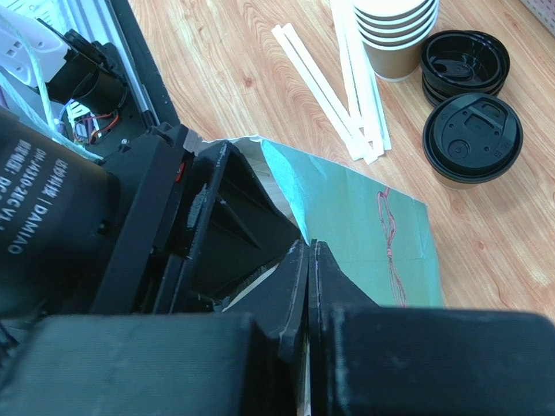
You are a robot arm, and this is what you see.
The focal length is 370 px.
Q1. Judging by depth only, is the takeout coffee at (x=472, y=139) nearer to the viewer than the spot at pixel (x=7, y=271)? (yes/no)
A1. no

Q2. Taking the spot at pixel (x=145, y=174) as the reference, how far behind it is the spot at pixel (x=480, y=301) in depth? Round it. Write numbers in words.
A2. ten inches

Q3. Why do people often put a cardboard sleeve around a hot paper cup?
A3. It insulates the cup so it doesn't burn their fingers.

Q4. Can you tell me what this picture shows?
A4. A close-up from a robot's gripper shows its black jaws over a light blue-green bag with a reddish cord, on a wood-grain table with paper cups, black lids and white paper-wrapped sticks.

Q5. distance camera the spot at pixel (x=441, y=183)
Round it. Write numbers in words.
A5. seventeen inches

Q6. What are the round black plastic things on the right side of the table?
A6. Lids for disposable cups

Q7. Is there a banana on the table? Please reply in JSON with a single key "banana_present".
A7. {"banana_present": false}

